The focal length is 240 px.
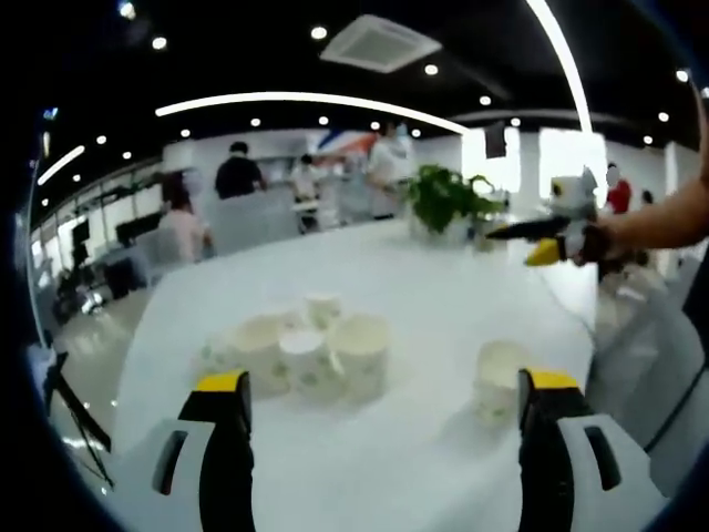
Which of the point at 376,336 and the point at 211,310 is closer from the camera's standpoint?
the point at 376,336

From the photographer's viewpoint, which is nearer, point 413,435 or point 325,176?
point 413,435

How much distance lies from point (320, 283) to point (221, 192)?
213.0 centimetres

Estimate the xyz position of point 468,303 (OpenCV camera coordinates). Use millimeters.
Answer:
(188, 63, 461)

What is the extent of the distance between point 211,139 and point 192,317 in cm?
482.5

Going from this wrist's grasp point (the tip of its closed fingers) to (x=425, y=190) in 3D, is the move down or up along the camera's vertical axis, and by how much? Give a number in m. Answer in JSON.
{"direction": "up", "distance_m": 0.340}

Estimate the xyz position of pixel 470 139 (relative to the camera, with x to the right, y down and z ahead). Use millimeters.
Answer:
(2353, -3373, 4943)

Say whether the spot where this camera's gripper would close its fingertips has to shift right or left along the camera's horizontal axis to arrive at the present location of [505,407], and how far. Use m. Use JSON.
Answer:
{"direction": "right", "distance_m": 0.127}

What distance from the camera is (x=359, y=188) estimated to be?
2822 mm

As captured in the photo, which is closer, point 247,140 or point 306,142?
point 247,140

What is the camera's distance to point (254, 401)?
240 mm

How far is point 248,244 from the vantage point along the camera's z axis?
3.296 ft

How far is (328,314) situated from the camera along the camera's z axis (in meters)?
0.331

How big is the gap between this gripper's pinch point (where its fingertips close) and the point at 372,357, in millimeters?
111

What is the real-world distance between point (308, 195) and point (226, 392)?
13.829ft

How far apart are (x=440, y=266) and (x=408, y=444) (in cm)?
53.7

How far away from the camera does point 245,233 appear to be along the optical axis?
989 mm

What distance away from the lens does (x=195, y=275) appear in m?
0.694

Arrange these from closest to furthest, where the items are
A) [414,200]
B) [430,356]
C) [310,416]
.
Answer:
[310,416], [430,356], [414,200]

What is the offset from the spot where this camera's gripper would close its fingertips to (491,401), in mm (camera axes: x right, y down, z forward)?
(114, 76, 62)

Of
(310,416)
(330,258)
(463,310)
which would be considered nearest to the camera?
(310,416)

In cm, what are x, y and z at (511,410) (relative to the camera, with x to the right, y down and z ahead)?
(13.5, 13.9, 17.9)

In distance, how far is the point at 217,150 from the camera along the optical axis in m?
3.370

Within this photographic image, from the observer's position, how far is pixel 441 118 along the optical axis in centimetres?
443.3

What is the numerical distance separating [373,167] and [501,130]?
123.2 cm

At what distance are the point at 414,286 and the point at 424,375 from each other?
0.932 ft

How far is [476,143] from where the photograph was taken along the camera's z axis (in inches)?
191.02
